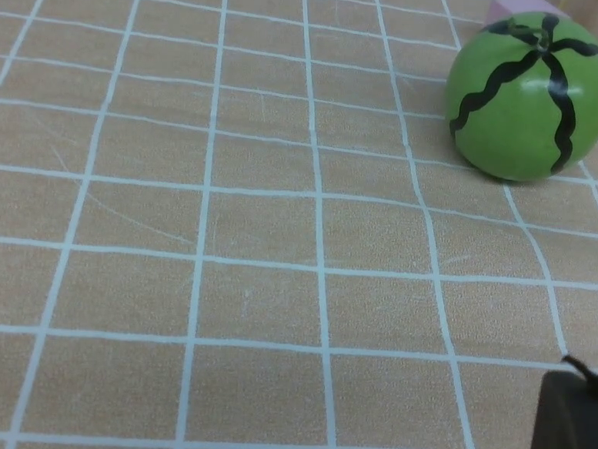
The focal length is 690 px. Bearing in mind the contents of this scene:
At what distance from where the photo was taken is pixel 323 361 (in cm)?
24.5

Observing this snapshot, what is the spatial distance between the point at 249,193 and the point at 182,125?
0.052 metres

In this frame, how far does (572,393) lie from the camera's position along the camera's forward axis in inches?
4.04

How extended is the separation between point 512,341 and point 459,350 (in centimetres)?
2.4

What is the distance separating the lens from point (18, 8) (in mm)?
366

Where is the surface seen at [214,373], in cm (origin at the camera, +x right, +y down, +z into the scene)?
(-2.9, 5.0, 23.4)

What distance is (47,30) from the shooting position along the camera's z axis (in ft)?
1.175

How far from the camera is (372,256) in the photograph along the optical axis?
0.286 m

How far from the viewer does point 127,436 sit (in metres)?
0.213

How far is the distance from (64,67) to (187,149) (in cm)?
8.0

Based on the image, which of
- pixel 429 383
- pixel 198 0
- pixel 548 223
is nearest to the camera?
pixel 429 383

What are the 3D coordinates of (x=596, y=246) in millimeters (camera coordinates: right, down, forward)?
(136, 10, 315)

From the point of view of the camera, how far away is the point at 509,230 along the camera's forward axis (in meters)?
0.311

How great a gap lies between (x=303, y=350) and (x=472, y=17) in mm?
301

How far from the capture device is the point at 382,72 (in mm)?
391

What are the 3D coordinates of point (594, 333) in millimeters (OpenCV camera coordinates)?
(119, 44, 277)

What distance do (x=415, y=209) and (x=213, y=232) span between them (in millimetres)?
92

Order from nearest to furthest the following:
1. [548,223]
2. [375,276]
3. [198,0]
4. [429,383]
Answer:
[429,383]
[375,276]
[548,223]
[198,0]

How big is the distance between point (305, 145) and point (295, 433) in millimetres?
150

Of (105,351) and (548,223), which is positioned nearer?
(105,351)

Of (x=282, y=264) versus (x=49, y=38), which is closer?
(x=282, y=264)

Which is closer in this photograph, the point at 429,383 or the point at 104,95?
the point at 429,383

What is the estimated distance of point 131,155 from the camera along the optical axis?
0.995 ft
